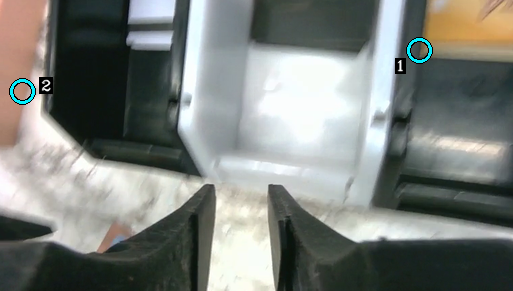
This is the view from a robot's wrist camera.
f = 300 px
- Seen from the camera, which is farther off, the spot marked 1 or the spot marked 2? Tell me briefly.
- The spot marked 2, it's more distant.
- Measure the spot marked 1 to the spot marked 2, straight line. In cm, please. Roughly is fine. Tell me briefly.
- Around 39 cm.
